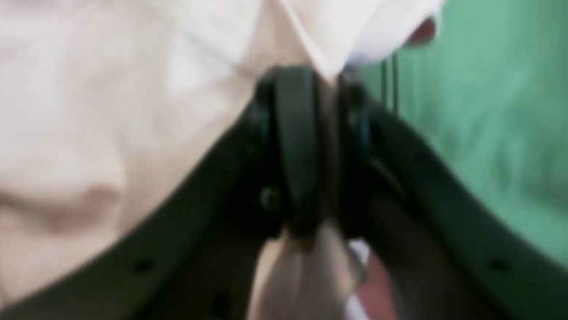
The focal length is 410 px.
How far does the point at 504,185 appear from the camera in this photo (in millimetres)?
219

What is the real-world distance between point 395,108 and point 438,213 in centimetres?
15.9

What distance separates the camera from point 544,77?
219 mm

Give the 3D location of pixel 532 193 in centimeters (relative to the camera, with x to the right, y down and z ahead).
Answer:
(14.2, 2.0, 22.0)

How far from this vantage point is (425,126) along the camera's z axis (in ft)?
0.713

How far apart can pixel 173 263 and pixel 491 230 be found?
5.0cm

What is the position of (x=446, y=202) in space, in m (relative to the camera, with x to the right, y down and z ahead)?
(0.028, 0.007, 0.069)

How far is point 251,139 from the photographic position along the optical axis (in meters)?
0.089

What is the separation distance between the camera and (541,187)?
0.220 m

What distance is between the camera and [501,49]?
0.218 m

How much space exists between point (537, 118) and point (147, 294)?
0.769 ft

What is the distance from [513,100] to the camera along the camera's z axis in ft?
0.717

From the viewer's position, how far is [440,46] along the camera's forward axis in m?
0.217

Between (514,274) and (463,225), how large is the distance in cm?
1.1

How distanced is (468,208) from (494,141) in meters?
0.176

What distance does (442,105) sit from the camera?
217mm

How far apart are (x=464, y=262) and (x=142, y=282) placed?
0.046m

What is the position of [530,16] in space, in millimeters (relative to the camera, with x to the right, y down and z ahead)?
(144, -84, 218)
